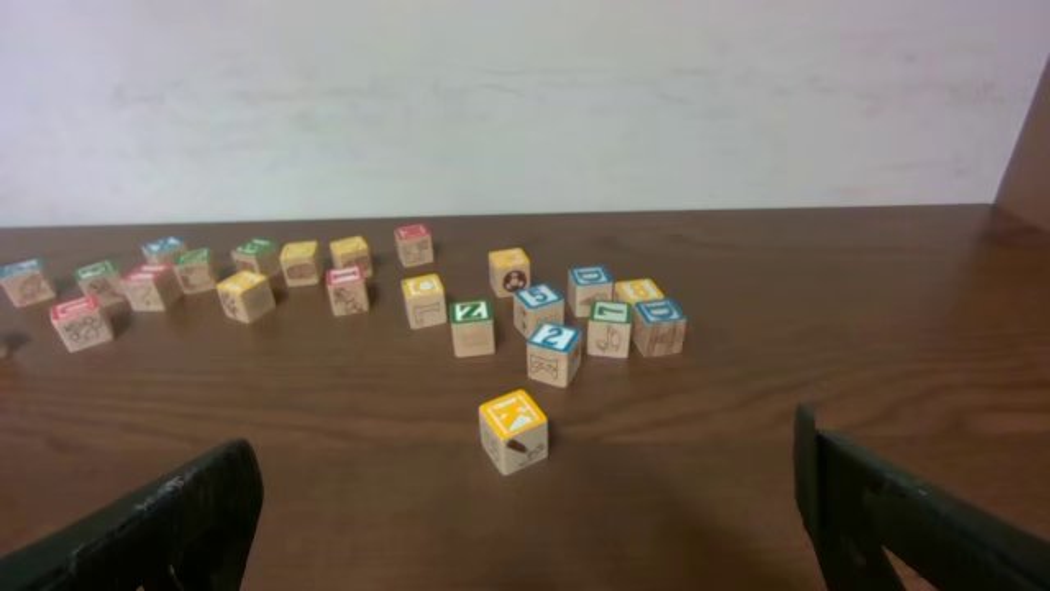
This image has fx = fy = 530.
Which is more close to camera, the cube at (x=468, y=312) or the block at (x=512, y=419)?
the block

